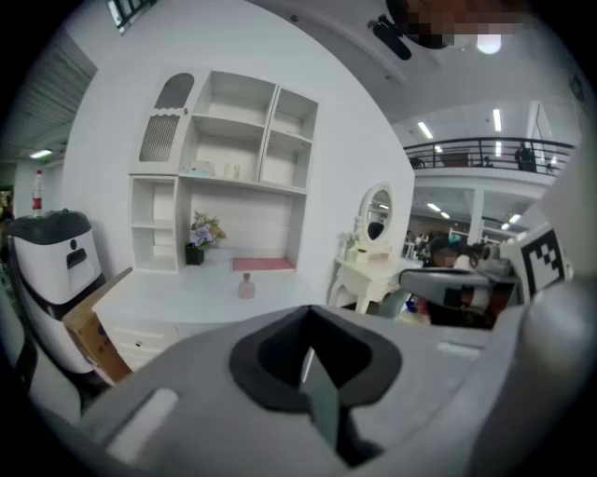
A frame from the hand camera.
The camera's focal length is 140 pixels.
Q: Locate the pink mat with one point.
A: (264, 265)
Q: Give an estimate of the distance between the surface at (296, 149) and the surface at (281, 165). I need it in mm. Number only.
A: 153
